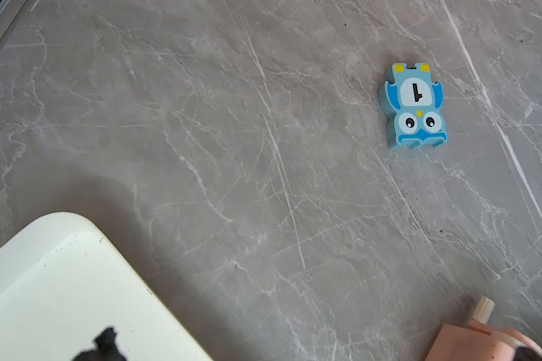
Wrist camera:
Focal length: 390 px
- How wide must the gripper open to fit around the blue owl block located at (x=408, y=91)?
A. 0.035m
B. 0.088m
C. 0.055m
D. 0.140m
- C. 0.055m
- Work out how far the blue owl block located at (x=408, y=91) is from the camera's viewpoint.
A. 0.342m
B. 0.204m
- A. 0.342m
